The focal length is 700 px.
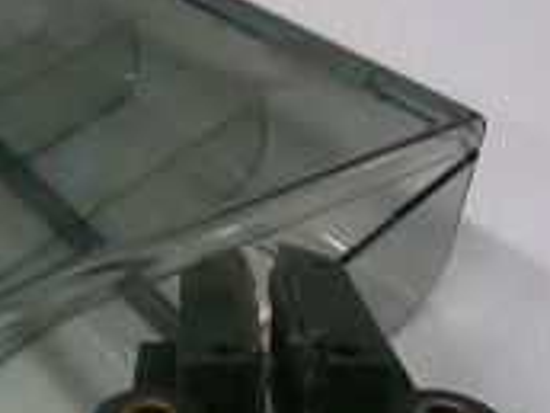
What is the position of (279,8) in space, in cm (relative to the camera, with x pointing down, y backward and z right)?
(-7.3, -26.8, 0.1)

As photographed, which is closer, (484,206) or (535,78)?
(484,206)

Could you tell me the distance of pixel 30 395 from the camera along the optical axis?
152 mm

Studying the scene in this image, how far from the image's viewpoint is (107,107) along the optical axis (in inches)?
8.49

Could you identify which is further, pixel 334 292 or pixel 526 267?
pixel 526 267

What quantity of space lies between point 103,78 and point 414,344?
12.9 centimetres

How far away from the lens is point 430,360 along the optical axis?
161mm

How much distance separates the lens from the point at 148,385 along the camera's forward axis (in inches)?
3.12

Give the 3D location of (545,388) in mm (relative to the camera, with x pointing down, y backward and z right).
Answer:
(40, -156, 58)

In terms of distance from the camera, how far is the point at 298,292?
0.089 m

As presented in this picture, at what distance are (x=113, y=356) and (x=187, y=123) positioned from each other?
0.257ft

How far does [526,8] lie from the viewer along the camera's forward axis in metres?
0.260

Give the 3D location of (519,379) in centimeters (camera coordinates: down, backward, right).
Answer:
(3.9, -15.8, 5.3)

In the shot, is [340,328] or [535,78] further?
[535,78]

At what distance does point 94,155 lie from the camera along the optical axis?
20.2 centimetres

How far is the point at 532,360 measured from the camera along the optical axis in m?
0.161

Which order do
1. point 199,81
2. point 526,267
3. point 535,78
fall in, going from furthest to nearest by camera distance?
point 535,78
point 199,81
point 526,267

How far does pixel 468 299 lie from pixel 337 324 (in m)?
0.099

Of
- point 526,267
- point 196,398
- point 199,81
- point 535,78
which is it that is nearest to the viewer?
point 196,398

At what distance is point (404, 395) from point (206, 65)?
5.45 inches

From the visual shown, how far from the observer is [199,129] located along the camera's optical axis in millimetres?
206

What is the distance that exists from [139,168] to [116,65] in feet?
0.148

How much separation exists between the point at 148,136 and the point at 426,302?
93 millimetres
